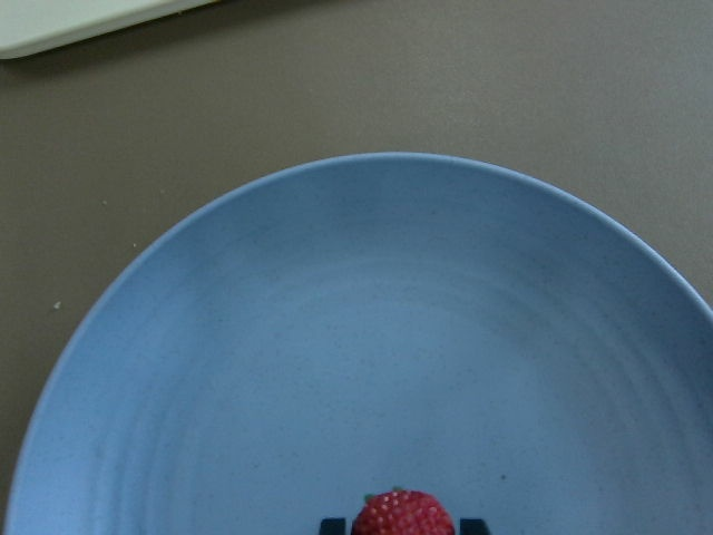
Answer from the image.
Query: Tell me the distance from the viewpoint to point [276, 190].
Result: 17 cm
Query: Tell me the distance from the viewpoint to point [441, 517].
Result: 14 cm
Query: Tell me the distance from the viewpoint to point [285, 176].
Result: 17 cm
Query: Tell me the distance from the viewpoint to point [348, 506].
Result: 17 cm
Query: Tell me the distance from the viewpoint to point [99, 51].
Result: 23 cm
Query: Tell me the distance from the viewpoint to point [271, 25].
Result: 23 cm
